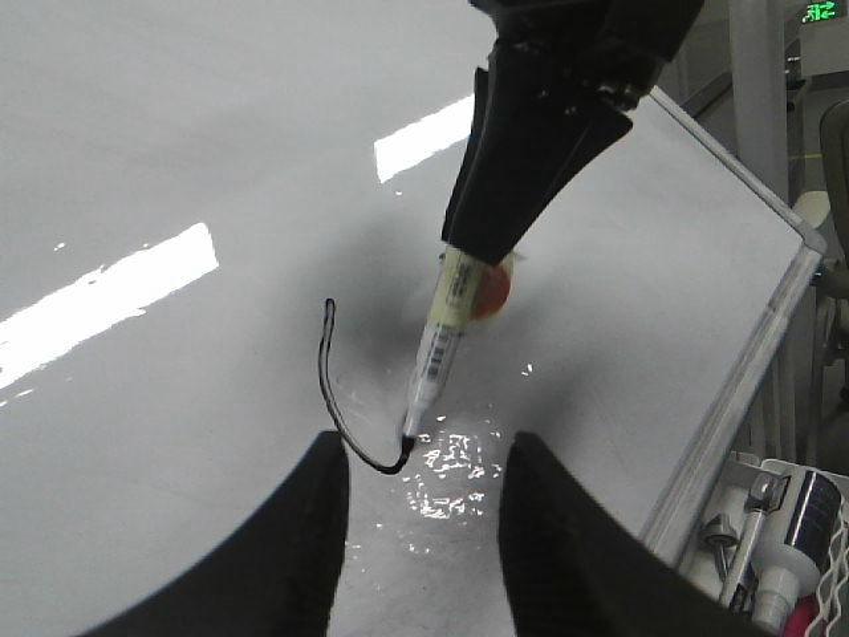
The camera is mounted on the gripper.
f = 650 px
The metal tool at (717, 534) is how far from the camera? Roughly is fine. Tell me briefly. Roughly 480 millimeters from the viewpoint.
